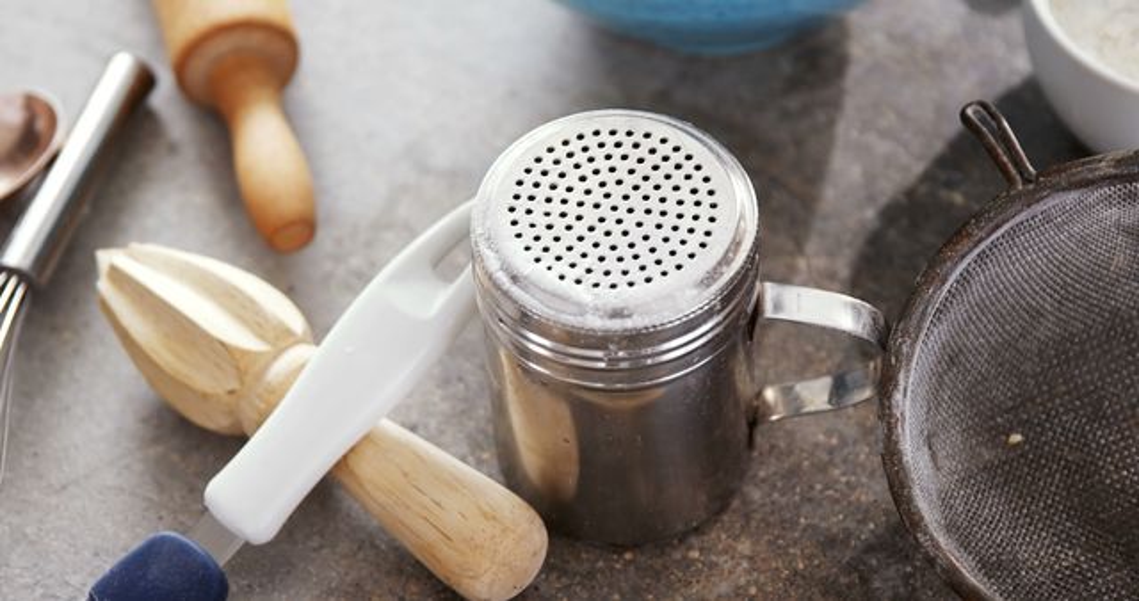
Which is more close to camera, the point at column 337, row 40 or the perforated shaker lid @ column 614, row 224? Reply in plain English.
The perforated shaker lid @ column 614, row 224 is the nearer one.

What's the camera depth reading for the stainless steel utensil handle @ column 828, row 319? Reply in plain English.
It's about 23.8 inches away.

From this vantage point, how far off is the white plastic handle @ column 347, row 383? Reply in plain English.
About 24.6 inches.

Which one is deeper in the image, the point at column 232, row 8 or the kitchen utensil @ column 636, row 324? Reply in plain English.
The point at column 232, row 8 is further away.

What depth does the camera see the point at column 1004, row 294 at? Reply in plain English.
Approximately 25.0 inches.

